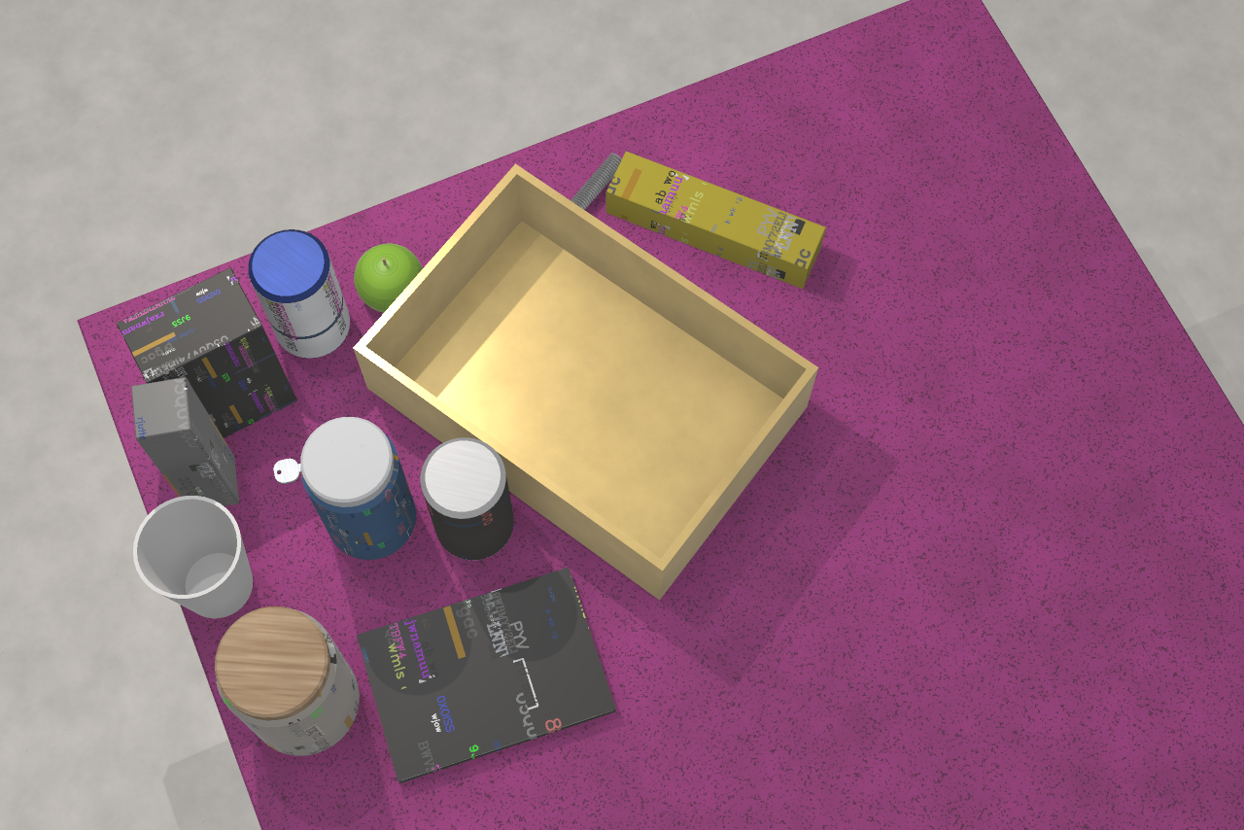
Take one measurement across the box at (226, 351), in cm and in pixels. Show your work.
True size: about 7.8 cm
Edge pixels: (173, 378), (265, 332)
Size in pixels = sqrt((265 - 173)^2 + (378 - 332)^2) = 103 px
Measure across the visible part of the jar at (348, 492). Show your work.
True size: about 7.2 cm
Edge pixels: (315, 509), (402, 466)
Size in pixels = sqrt((402 - 315)^2 + (509 - 466)^2) = 97 px
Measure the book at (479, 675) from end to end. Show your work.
True size: about 18.0 cm
Edge pixels: (377, 709), (592, 638)
Size in pixels = sqrt((592 - 377)^2 + (709 - 638)^2) = 226 px
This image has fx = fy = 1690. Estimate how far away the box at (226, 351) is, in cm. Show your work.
Distance = focal length * true size / size in pixels = 1690 * 7.8 / 103 = 128.0 cm
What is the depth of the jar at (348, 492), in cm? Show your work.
Distance = focal length * true size / size in pixels = 1690 * 7.2 / 97 = 125.4 cm
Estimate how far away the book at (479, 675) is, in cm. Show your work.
Distance = focal length * true size / size in pixels = 1690 * 18.0 / 226 = 134.6 cm
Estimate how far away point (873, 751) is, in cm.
134.7
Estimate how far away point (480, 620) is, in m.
1.371
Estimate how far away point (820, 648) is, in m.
1.377
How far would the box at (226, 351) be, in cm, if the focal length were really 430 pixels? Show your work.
Distance = focal length * true size / size in pixels = 430 * 7.8 / 103 = 32.6 cm
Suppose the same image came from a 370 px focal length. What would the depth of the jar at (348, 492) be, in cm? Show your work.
Distance = focal length * true size / size in pixels = 370 * 7.2 / 97 = 27.5 cm
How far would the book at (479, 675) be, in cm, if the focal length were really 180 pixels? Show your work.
Distance = focal length * true size / size in pixels = 180 * 18.0 / 226 = 14.3 cm
